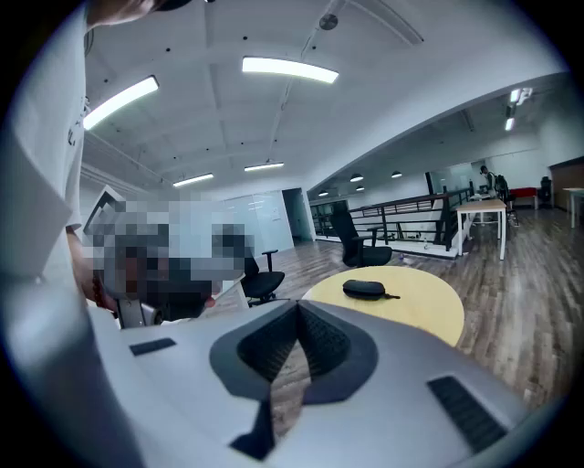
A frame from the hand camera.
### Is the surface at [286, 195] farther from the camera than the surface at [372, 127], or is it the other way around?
That would be the surface at [286, 195].

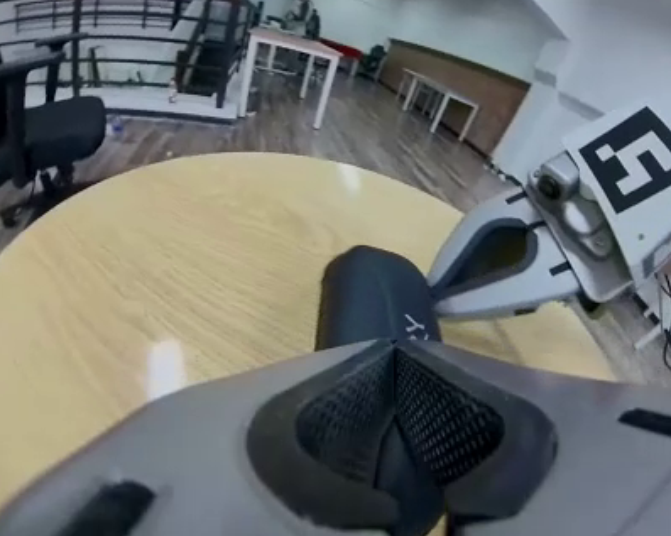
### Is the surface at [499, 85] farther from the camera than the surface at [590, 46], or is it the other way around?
That would be the surface at [499, 85].

